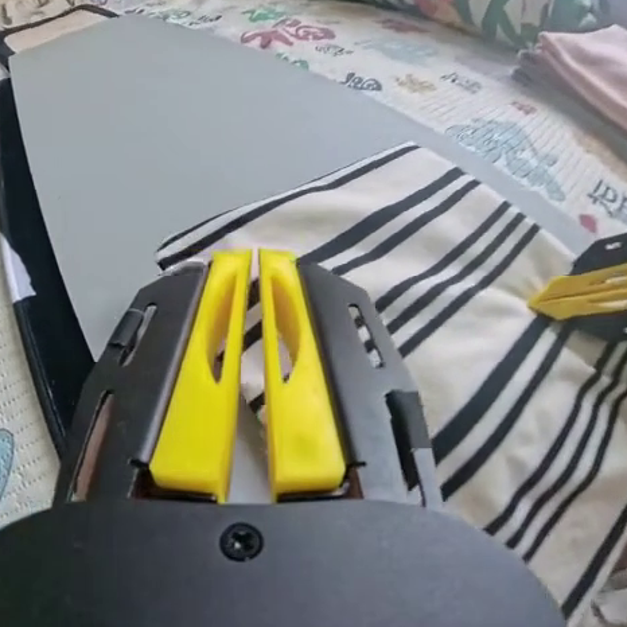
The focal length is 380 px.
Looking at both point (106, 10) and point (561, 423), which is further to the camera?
point (106, 10)

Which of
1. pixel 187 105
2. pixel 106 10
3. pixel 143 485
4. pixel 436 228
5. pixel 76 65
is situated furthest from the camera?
pixel 106 10

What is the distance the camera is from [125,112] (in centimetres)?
49.1

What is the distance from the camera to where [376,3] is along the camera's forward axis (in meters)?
0.966

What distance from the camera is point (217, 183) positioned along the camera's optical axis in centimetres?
39.1

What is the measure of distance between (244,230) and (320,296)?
209mm

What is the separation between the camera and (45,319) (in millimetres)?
288

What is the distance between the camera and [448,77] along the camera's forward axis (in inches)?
24.62

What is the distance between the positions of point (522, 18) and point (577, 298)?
2.857 ft

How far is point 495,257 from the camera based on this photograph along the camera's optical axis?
31.9 centimetres

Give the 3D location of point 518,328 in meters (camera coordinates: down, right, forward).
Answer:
(0.017, 0.161, 0.279)

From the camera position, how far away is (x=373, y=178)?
1.197 ft

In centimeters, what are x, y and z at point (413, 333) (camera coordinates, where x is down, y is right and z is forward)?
(1.5, 7.1, 26.7)

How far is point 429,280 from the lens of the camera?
0.296 m

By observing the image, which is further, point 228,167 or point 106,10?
point 106,10

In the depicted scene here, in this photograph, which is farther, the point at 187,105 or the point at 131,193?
the point at 187,105

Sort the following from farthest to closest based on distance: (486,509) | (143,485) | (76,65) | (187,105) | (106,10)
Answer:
(106,10), (76,65), (187,105), (486,509), (143,485)

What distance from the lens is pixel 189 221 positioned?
35.8 centimetres

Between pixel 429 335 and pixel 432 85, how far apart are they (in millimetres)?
552

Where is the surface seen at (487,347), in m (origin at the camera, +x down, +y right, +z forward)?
(0.028, 0.128, 0.268)

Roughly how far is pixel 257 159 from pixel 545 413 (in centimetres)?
38.7

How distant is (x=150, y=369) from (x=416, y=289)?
0.790 feet

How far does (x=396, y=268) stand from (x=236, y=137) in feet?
0.950
